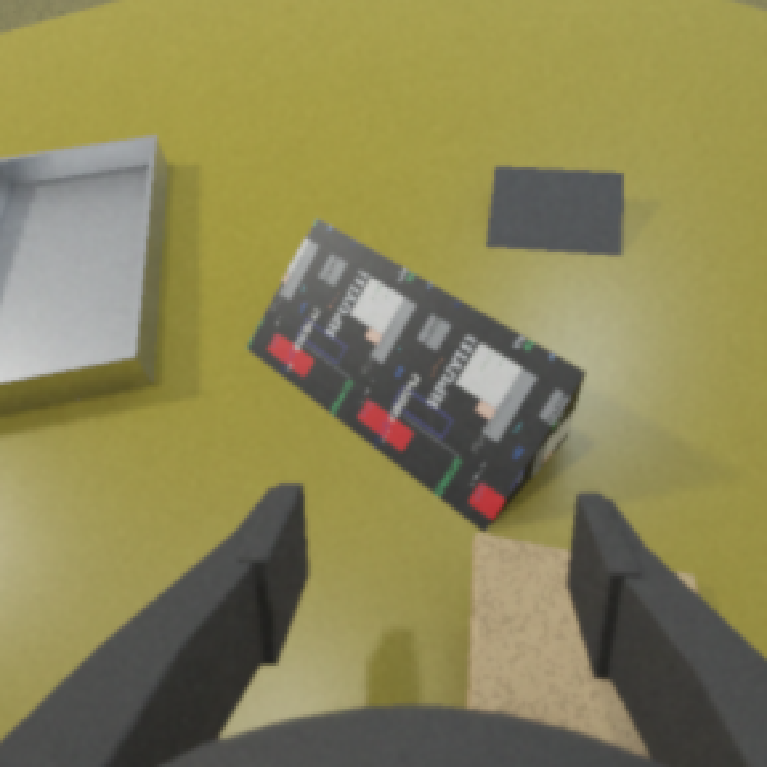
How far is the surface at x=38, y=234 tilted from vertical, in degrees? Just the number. 90
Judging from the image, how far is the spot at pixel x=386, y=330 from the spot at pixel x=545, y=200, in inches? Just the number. 5
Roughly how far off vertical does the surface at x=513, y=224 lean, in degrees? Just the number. 72
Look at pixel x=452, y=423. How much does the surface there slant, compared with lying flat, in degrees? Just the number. 37
